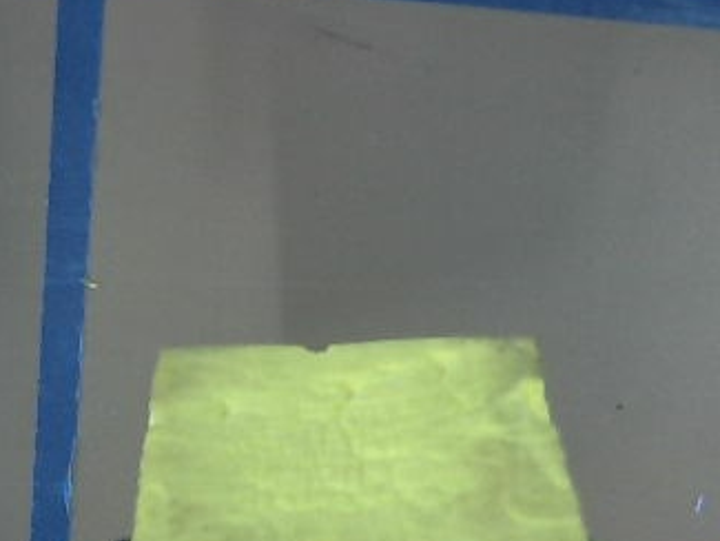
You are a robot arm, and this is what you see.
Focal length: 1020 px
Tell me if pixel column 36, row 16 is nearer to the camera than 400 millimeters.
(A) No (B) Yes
(B) Yes
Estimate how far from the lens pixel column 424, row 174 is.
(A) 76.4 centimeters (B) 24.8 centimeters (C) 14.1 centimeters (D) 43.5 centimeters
(B) 24.8 centimeters
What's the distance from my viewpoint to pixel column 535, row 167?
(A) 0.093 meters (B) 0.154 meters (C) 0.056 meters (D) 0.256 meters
(D) 0.256 meters
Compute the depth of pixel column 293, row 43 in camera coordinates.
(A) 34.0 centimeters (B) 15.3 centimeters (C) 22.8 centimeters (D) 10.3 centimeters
(C) 22.8 centimeters
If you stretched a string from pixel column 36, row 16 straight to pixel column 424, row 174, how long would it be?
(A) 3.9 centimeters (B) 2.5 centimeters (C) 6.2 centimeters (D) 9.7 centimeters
(D) 9.7 centimeters
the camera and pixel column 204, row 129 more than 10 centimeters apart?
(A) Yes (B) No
(A) Yes
